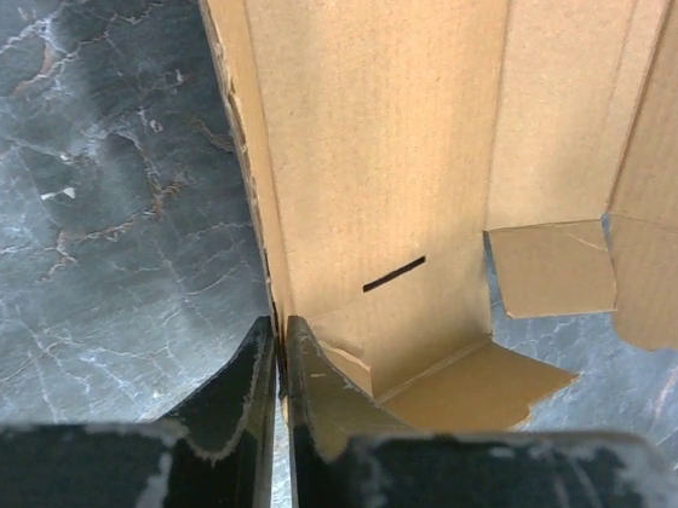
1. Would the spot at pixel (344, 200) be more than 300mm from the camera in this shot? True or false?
false
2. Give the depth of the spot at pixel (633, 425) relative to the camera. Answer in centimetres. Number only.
35.1
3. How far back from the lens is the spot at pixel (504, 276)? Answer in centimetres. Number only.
22.1
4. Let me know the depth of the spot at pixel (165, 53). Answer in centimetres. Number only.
14.6
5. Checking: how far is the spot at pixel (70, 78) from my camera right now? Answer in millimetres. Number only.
135
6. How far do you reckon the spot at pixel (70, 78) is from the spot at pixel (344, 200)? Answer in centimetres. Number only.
9.0
